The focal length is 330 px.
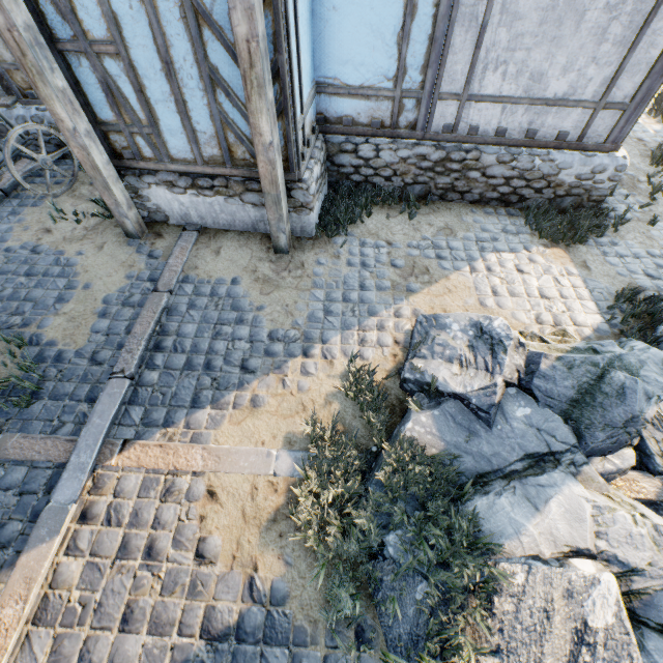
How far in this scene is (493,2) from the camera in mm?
4242

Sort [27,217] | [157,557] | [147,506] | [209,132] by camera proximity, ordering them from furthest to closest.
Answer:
[27,217] → [209,132] → [147,506] → [157,557]

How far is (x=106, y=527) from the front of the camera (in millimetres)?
3248

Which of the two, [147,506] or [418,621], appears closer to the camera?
[418,621]

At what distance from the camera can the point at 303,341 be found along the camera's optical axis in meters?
4.51

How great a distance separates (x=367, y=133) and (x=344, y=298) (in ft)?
10.0

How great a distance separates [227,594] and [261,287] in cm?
369

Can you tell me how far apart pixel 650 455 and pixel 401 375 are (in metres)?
2.69

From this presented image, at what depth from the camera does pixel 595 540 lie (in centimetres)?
294

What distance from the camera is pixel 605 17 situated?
4227 millimetres

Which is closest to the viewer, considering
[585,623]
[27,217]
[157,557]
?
[585,623]

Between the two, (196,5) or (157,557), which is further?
(196,5)

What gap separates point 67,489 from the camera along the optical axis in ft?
11.1

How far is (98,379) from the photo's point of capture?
13.7ft

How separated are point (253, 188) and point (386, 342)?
3152 millimetres

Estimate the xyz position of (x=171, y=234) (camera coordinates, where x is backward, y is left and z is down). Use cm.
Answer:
(-580, 280, -170)

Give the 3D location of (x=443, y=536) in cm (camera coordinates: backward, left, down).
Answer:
(-282, -95, 174)

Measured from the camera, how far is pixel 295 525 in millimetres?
3256

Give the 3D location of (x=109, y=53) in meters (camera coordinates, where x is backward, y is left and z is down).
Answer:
(-3.98, 2.67, -3.34)

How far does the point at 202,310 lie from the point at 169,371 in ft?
3.36

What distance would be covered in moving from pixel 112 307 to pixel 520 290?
6092 mm

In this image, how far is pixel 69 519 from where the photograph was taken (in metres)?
3.28

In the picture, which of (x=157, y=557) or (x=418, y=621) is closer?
(x=418, y=621)
